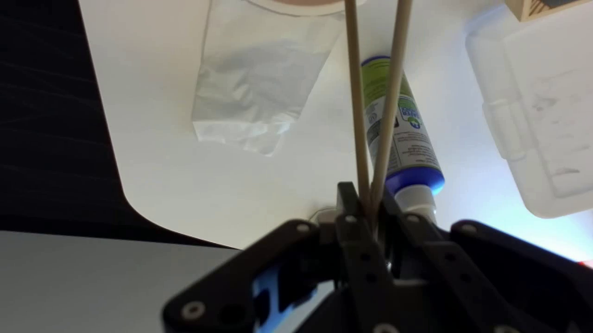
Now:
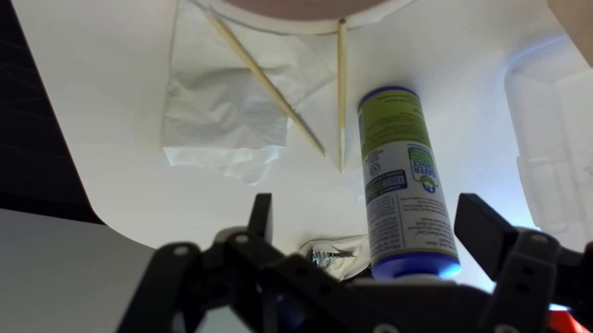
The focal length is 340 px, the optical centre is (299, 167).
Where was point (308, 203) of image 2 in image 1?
[315, 172]
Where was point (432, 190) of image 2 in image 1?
[417, 127]
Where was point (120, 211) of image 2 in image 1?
[149, 196]
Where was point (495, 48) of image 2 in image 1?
[455, 18]
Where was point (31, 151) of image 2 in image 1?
[30, 171]
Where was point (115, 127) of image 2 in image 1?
[152, 112]
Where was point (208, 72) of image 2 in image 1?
[234, 55]
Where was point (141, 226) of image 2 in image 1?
[166, 210]
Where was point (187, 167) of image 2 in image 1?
[211, 145]
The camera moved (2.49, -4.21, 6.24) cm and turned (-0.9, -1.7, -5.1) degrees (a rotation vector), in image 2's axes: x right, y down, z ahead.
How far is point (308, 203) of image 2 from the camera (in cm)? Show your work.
In image 1: (315, 172)
Lens distortion: small
Corrected for the turn = (315, 172) rotated by (0.9, 1.7, 5.1) degrees = (325, 169)
Disparity in y = 169 - 203 = -34 px
Pixels from centre = 169 - 167 = 2 px
Depth = (focal length * move down - pixels from centre * move ahead) / disparity = (340 * (-4.21) - 2 * 6.24) / (-34) = (-1431.4 - 12.48) / (-34) = -1443.88 / (-34) = 42.5 cm
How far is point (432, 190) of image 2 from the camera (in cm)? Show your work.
In image 1: (417, 127)
Lens distortion: small
Corrected for the turn = (417, 127) rotated by (0.9, 1.7, 5.1) degrees = (432, 132)
Disparity in y = 132 - 190 = -58 px
Pixels from centre = 132 - 167 = -35 px
Depth = (focal length * move down - pixels from centre * move ahead) / disparity = (340 * (-4.21) - (-35) * 6.24) / (-58) = (-1431.4 - (-218.4)) / (-58) = -1213 / (-58) = 20.9 cm
